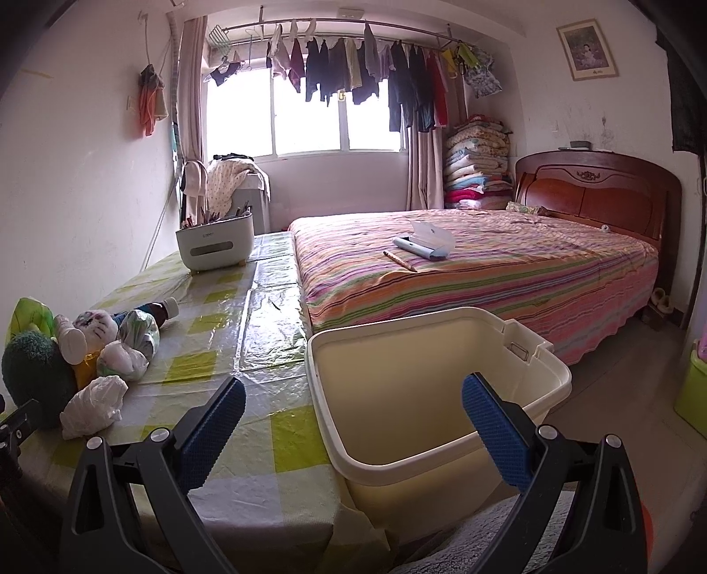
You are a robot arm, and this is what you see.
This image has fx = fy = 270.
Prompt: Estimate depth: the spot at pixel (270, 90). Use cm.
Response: The spot at pixel (270, 90) sits about 219 cm away.

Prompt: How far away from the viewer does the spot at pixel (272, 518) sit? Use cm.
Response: The camera is 10 cm from the spot at pixel (272, 518).

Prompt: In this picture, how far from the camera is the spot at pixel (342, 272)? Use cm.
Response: The camera is 51 cm from the spot at pixel (342, 272).

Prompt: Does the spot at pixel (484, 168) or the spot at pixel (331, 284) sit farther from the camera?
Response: I think the spot at pixel (484, 168).

